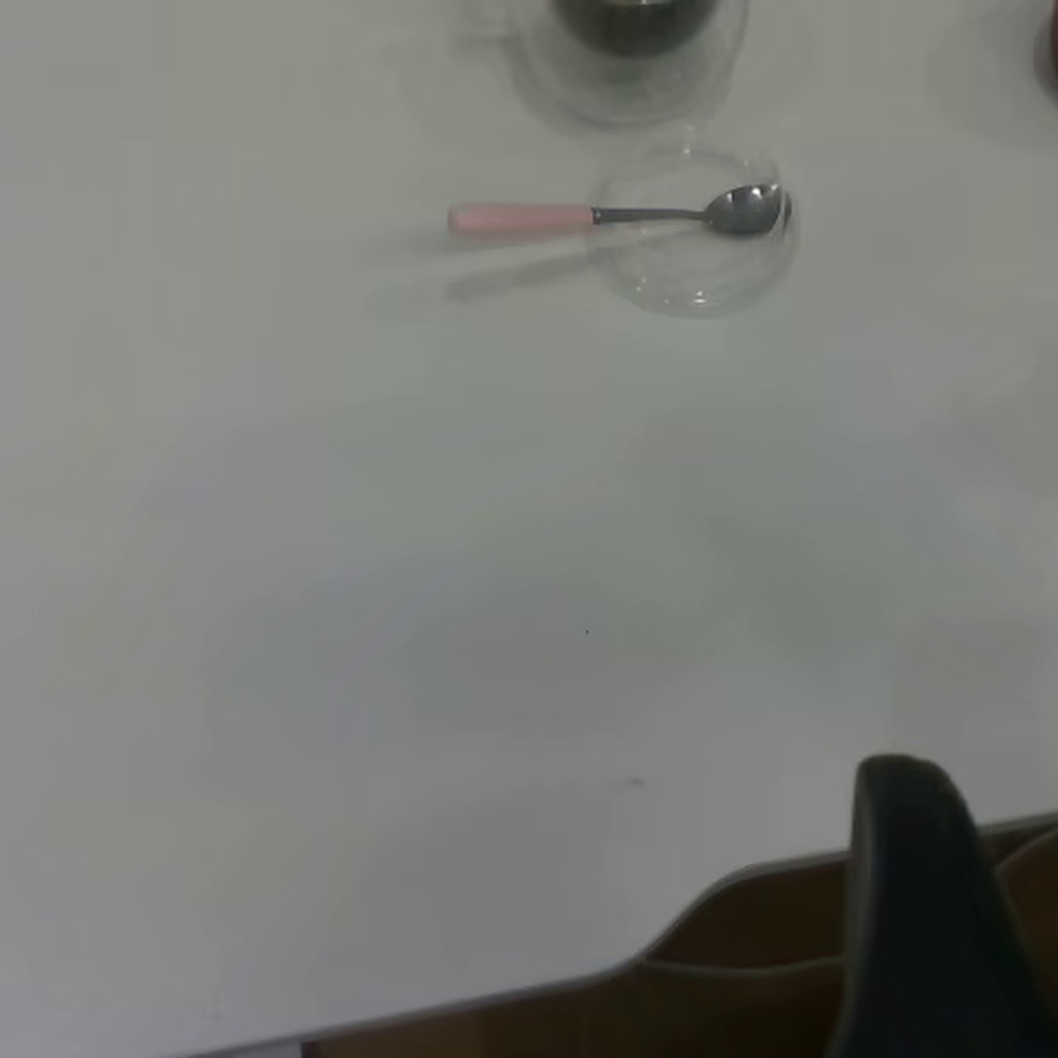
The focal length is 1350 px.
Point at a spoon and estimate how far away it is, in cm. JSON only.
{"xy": [746, 210], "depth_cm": 57.2}
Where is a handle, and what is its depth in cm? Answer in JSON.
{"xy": [474, 219], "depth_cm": 56.9}
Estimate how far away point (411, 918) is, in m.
0.45
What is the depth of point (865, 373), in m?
0.54
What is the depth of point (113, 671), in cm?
48.7
